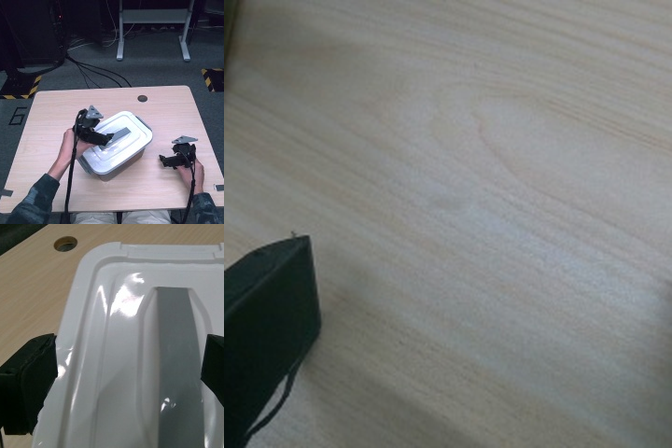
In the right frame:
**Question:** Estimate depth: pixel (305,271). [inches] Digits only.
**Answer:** 3.3

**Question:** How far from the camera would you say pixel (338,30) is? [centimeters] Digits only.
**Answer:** 14.9

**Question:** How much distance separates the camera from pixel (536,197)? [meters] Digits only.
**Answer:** 0.113

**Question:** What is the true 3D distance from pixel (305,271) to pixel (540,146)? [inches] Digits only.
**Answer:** 3.0

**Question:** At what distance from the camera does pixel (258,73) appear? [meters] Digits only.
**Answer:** 0.142

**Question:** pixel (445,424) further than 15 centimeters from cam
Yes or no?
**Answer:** no

